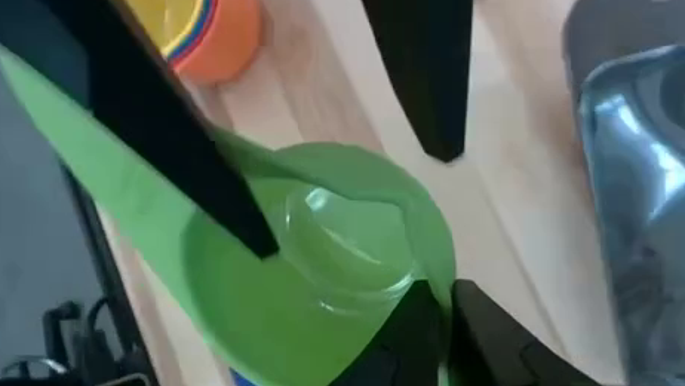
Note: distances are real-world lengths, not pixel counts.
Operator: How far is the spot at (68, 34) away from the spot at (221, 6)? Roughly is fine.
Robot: ~247 millimeters
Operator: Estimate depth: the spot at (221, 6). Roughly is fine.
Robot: ~299 millimeters
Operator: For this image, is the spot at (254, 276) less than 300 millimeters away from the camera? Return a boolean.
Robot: True
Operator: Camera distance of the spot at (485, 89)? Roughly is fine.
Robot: ~277 millimeters
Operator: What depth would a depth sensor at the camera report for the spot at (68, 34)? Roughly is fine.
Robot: ~71 millimeters
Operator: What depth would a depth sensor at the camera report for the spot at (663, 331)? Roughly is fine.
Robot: ~226 millimeters
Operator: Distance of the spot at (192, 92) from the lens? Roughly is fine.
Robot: ~371 millimeters
